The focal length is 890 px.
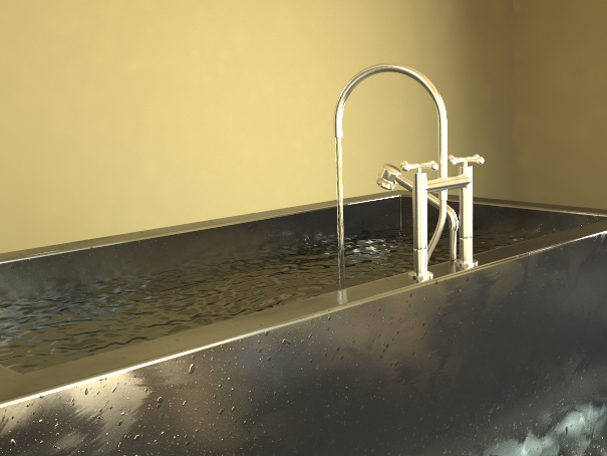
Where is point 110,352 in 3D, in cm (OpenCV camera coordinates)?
(-31, 20, 147)

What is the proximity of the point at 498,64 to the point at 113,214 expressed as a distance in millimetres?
3876

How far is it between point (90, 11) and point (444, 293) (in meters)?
3.65

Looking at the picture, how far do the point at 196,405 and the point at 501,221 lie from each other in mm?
1710

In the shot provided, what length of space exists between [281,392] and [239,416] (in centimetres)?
10

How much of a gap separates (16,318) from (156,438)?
0.85 metres

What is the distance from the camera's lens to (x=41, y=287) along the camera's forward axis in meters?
2.35

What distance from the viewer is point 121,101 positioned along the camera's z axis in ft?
17.0

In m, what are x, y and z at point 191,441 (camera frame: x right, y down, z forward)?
(-0.18, 0.35, 1.49)

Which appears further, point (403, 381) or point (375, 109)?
point (375, 109)

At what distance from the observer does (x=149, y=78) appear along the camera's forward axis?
5278 mm

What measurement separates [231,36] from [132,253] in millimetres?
3368

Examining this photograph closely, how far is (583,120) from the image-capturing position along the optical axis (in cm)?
729

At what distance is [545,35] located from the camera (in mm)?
7446

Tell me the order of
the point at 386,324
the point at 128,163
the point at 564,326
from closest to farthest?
the point at 386,324 < the point at 564,326 < the point at 128,163

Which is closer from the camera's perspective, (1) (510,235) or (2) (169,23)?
(1) (510,235)

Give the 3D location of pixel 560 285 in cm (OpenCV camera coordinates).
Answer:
(66, 15, 224)

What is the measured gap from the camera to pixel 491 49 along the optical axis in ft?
24.6

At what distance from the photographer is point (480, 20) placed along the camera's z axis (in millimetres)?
7346

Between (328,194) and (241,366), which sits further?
(328,194)

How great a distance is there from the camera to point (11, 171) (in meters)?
4.78

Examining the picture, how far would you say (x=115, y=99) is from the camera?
514cm

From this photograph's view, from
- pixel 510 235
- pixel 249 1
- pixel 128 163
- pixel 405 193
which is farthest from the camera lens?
pixel 249 1
